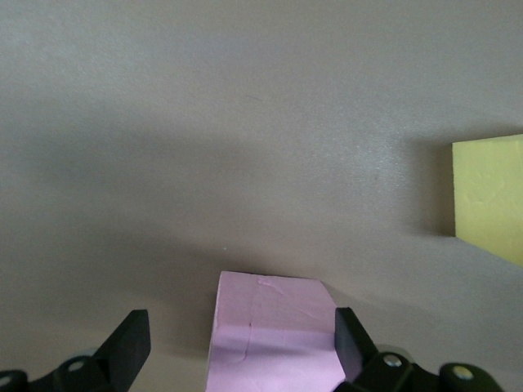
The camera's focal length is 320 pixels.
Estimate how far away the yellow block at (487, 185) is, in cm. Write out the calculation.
Real span ≈ 5.9 cm
Endpoints: (487, 139), (487, 250)
Span in pixels = 250 − 139 = 111 px
Distance = focal length × real span / span in pixels = 320 × 5.9 / 111 = 17.0 cm
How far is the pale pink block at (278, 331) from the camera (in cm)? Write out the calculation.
Real span ≈ 5.5 cm
Endpoints: (212, 331), (333, 331)
Span in pixels = 333 − 212 = 121 px
Distance = focal length × real span / span in pixels = 320 × 5.5 / 121 = 14.5 cm
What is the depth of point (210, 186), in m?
0.19
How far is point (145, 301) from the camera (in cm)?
20.0
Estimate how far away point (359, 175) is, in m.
0.19
